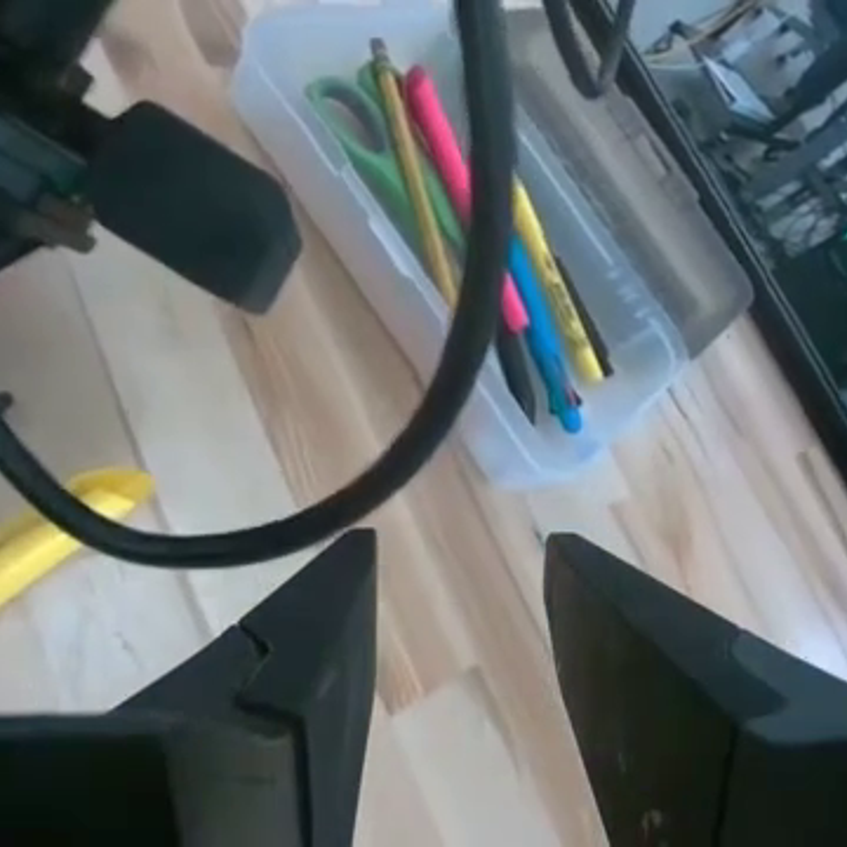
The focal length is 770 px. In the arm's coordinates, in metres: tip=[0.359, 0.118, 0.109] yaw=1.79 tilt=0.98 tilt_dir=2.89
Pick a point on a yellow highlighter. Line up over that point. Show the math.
Yellow highlighter: pixel (27, 549)
Where the gripper would land: (161, 681)
Gap right in the picture ≈ -0.041 m
Gap up in the picture ≈ 0.027 m
Picture right, in the arm's axes = (cos(yaw), sin(yaw)) = (cos(1.79), sin(1.79)) = (-0.217, 0.976)
Picture up, in the arm's axes = (-sin(yaw), cos(yaw)) = (-0.976, -0.217)
Move = gap right × picture right + gap up × picture up = -0.041 × (-0.217, 0.976) + 0.027 × (-0.976, -0.217) = (-0.017, -0.046) m
Goal = tip + move = (0.359, 0.118) + (-0.017, -0.046) = (0.342, 0.072) m
Distance to move = √((-0.017)² + (-0.046)²) = 0.049 m
Lined up before moving (within 0.02 m)? 0.049 ≥ 0.02, so no
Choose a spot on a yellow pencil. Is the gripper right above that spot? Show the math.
Yellow pencil: pixel (403, 142)
Where the gripper would land: (161, 681)
Gap right in the picture ≈ 0.069 m
Gap up in the picture ≈ 0.233 m
Picture right, in the arm's axes = (cos(yaw), sin(yaw)) = (cos(1.79), sin(1.79)) = (-0.217, 0.976)
Picture up, in the arm's axes = (-sin(yaw), cos(yaw)) = (-0.976, -0.217)
Move = gap right × picture right + gap up × picture up = 0.069 × (-0.217, 0.976) + 0.233 × (-0.976, -0.217) = (-0.242, 0.017) m
Goal = tip + move = (0.359, 0.118) + (-0.242, 0.017) = (0.117, 0.135) m
Distance to move = √((-0.242)² + 0.017²) = 0.243 m
Lined up (within 0.02 m)? 0.243 ≥ 0.02, so no
